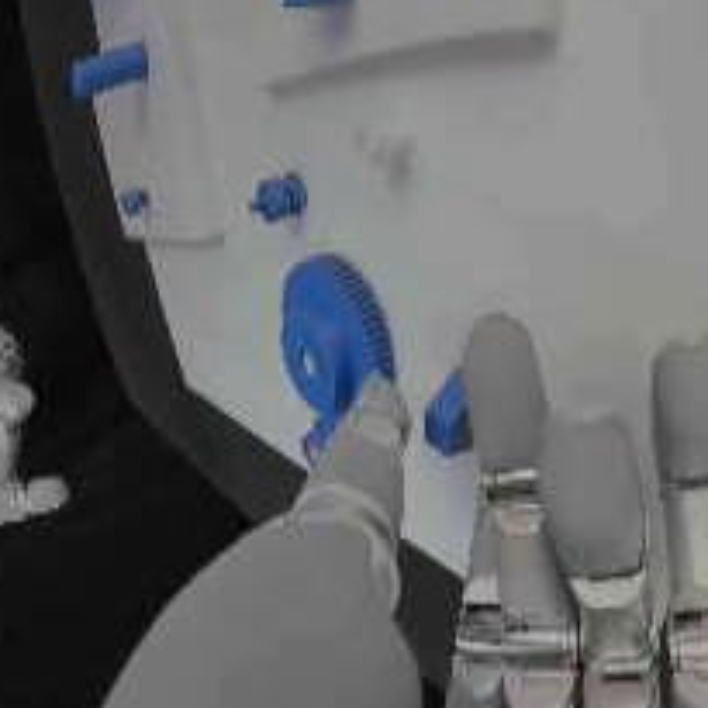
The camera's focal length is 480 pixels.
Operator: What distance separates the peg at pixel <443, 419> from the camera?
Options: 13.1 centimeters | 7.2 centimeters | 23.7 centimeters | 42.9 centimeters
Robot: 13.1 centimeters
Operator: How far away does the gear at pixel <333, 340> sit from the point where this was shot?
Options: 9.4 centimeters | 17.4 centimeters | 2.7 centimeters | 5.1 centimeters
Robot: 17.4 centimeters
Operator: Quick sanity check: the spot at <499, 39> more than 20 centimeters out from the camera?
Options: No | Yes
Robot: No
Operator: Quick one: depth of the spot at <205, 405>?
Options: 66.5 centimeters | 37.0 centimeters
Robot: 37.0 centimeters
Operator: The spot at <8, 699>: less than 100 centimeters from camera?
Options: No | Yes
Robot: Yes
